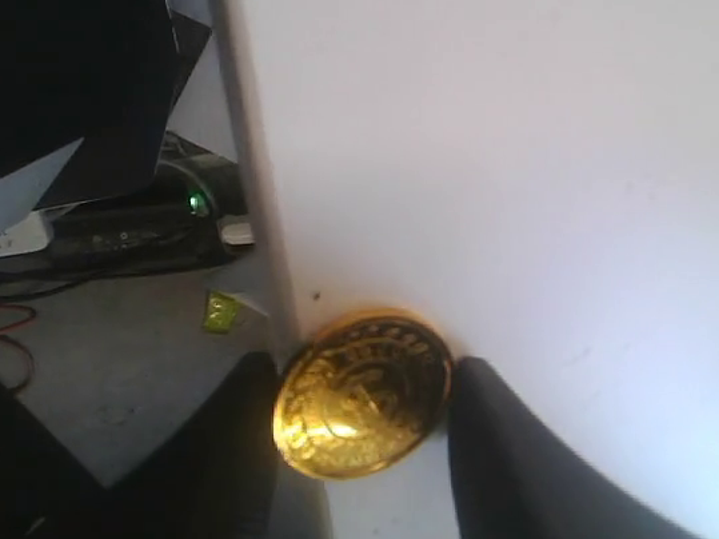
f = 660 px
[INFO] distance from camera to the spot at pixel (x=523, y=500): 76 millimetres
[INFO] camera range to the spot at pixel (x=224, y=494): 79 millimetres
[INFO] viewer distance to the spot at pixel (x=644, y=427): 143 millimetres
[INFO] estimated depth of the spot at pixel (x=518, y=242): 114 millimetres
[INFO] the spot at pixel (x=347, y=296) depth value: 108 millimetres
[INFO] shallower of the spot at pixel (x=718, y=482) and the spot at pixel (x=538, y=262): the spot at pixel (x=538, y=262)
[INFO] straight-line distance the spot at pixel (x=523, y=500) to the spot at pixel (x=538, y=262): 51 millimetres
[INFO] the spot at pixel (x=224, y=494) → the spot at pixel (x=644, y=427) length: 100 millimetres
